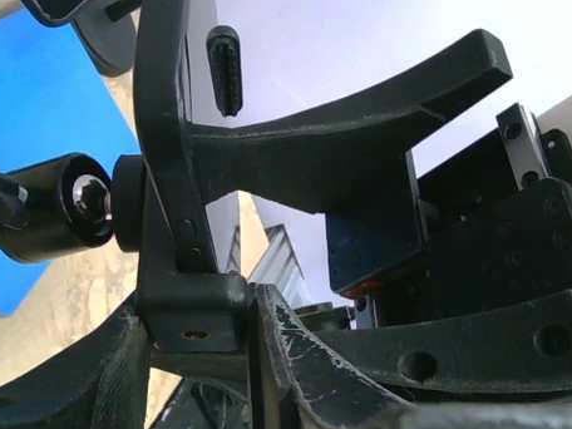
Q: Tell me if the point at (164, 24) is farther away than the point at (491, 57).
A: No
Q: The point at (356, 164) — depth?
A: 0.212 m
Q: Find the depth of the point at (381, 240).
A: 0.210 m
